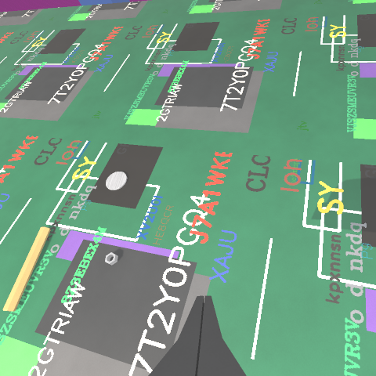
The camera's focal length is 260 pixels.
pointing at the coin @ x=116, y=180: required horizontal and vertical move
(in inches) left: 4.3 / up: 1.0
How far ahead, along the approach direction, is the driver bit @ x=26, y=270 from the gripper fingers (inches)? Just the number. 4.2
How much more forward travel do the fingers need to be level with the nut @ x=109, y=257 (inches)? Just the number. 4.1
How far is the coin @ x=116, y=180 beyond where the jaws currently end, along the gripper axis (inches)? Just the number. 6.8
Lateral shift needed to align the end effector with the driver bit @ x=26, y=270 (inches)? left: 6.9
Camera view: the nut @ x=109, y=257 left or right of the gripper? left
